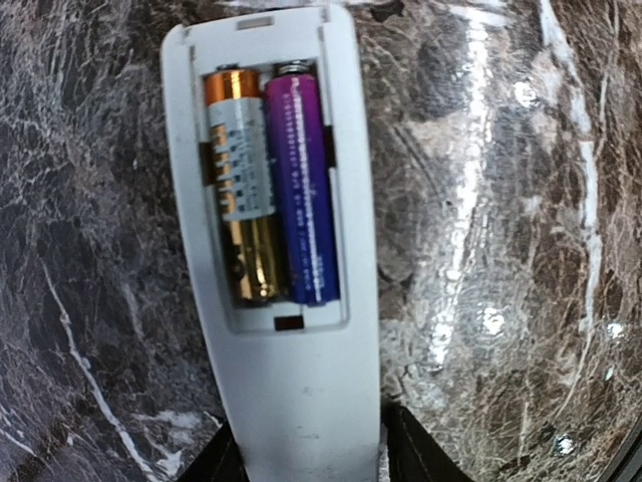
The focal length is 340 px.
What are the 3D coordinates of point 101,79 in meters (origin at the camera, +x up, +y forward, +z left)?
(0.045, 0.075, 0.058)

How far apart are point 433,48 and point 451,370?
3.35 inches

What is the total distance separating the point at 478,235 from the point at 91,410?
14.6cm

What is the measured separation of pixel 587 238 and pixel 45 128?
0.163 metres

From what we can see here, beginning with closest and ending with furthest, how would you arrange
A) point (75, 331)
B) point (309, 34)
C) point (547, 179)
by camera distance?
point (309, 34)
point (547, 179)
point (75, 331)

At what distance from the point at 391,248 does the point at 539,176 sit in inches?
1.72

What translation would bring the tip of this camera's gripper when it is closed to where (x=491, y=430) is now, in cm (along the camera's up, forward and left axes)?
(-1.0, 0.1, -5.8)

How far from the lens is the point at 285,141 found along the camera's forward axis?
5.7cm

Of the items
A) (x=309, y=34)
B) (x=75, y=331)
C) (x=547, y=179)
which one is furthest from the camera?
(x=75, y=331)

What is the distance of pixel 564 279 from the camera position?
0.262ft

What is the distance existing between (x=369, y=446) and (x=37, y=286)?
11.6 cm

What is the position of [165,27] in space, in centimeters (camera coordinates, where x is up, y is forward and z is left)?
(5.5, 7.1, 3.8)

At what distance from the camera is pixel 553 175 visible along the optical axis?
74mm

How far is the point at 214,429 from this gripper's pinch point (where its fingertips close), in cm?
3.7

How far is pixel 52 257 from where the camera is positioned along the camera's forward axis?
0.089m

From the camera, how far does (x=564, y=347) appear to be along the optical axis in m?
0.085

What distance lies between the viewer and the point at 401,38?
69mm

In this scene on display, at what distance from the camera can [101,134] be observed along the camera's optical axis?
7.9 cm

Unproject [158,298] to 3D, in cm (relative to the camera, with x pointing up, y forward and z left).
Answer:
(-1.6, 8.9, 4.3)

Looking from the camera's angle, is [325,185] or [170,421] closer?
[325,185]

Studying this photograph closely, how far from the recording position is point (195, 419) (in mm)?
99

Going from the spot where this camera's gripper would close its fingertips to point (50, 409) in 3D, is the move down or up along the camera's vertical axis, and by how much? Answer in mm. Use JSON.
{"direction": "down", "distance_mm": 19}

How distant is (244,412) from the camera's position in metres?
0.070

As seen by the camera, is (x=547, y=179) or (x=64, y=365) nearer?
(x=547, y=179)

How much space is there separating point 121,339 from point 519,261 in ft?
0.387

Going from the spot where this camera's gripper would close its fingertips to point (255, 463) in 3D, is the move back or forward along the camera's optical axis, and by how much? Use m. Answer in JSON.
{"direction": "back", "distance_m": 0.018}

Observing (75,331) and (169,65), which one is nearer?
(169,65)
